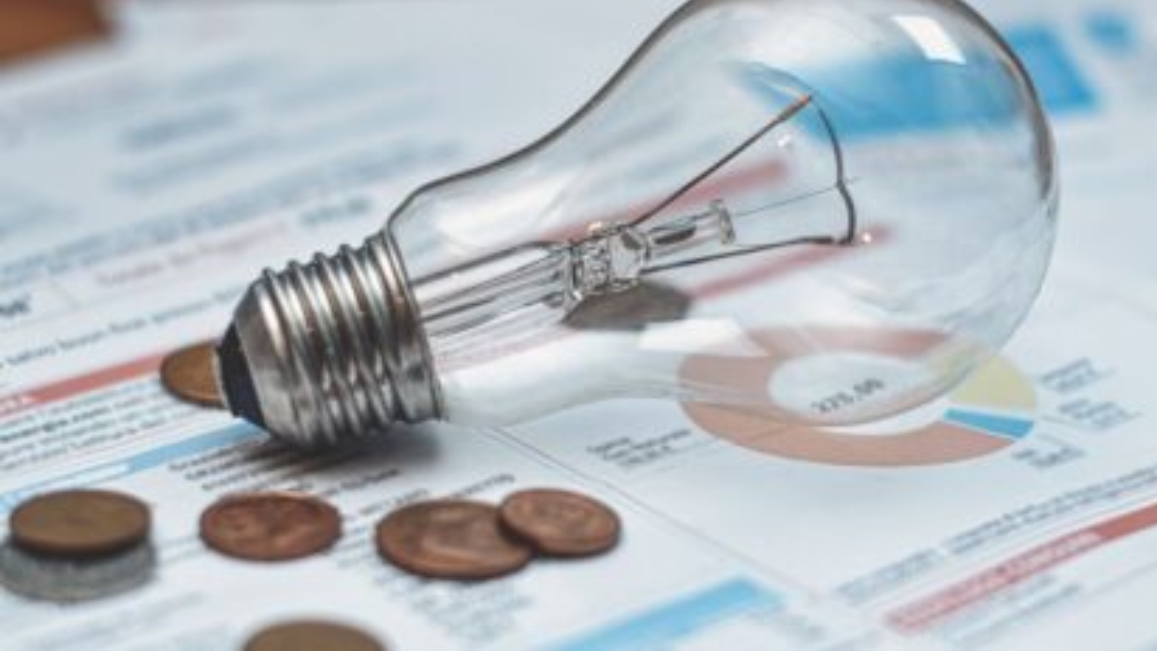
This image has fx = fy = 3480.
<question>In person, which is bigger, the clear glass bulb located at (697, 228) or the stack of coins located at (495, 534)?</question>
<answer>That's the clear glass bulb.</answer>
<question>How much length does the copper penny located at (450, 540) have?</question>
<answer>1.9 cm.</answer>
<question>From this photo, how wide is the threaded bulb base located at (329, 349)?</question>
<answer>That'd be about 2.6 cm.</answer>
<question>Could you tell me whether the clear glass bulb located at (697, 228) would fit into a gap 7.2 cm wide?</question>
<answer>Yep.</answer>
